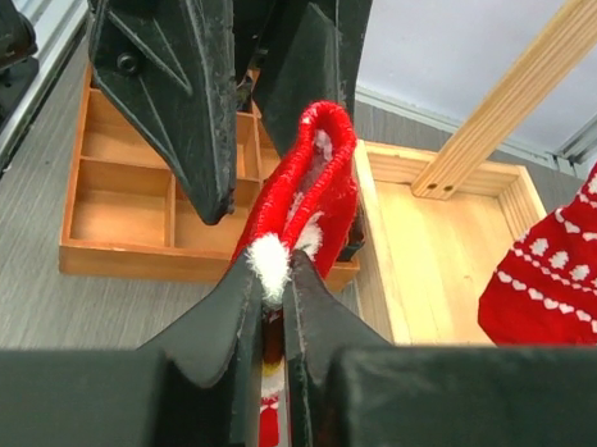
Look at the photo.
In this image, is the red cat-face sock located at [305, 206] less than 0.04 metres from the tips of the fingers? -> yes
